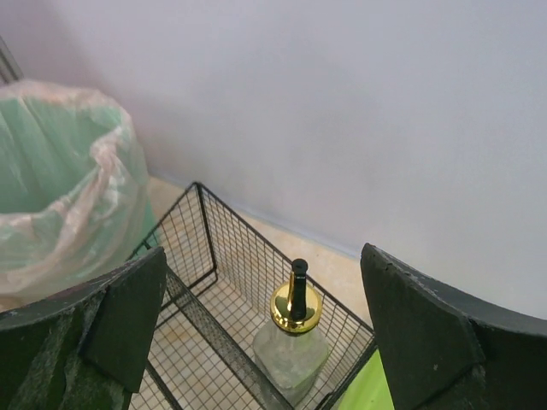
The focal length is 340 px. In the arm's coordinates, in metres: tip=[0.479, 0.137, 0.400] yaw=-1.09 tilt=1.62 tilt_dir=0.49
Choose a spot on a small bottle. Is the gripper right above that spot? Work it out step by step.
Small bottle: pixel (289, 346)
Spot straight below the gripper: (260, 379)
Gap right in the picture ≈ 0.021 m
Gap up in the picture ≈ 0.008 m
Picture right, in the arm's axes = (cos(yaw), sin(yaw)) = (cos(-1.09), sin(-1.09)) = (0.462, -0.887)
Picture up, in the arm's axes = (-sin(yaw), cos(yaw)) = (0.887, 0.462)
Move = gap right × picture right + gap up × picture up = 0.021 × (0.462, -0.887) + 0.008 × (0.887, 0.462) = (0.017, -0.015) m
Target = tip + move = (0.479, 0.137) + (0.017, -0.015) = (0.496, 0.122) m
Length of the move = √(0.017² + (-0.015)²) = 0.023 m
Lined up (within 0.02 m)? 0.023 ≥ 0.02, so no
